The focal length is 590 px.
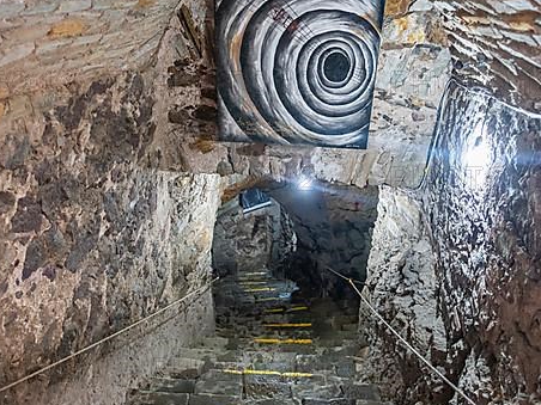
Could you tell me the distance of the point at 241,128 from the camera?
3.04 m

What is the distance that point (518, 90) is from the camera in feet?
6.29

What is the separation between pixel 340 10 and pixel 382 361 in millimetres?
1908

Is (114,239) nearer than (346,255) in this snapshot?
Yes

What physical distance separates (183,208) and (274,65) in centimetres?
131

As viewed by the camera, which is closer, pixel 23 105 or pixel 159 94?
pixel 23 105

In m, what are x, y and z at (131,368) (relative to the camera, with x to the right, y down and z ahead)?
(-0.70, 0.84, 2.95)

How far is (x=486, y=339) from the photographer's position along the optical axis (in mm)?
2066

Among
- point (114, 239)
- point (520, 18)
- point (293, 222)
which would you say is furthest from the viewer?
point (293, 222)

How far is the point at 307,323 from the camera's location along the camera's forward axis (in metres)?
6.16

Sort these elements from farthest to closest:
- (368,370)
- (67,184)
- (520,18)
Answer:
(368,370)
(67,184)
(520,18)

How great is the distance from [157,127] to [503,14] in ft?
6.06

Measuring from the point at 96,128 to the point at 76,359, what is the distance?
0.95 m

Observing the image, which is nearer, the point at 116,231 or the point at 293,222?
the point at 116,231

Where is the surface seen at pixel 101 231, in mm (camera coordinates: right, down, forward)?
(-741, 126, 2583)

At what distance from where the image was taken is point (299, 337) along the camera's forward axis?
5.56 m

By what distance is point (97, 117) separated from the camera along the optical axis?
248 cm

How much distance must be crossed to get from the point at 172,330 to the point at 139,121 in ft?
4.86

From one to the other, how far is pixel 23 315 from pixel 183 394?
1345 millimetres

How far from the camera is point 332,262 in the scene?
708 centimetres

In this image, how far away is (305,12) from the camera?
2.74 meters

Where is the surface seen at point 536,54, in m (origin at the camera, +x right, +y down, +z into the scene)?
(0.73, -0.41, 1.64)

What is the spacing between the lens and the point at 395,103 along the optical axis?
294 cm
